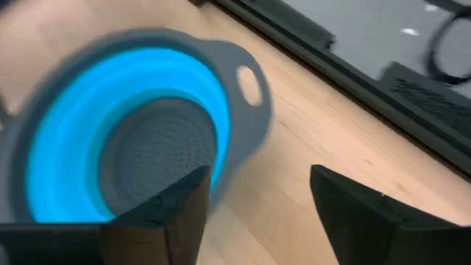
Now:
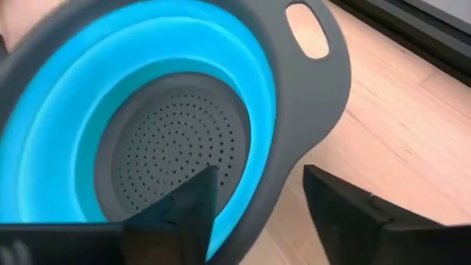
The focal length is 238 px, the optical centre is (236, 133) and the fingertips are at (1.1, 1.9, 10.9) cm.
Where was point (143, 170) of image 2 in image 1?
[138, 172]
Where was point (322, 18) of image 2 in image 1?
[256, 75]
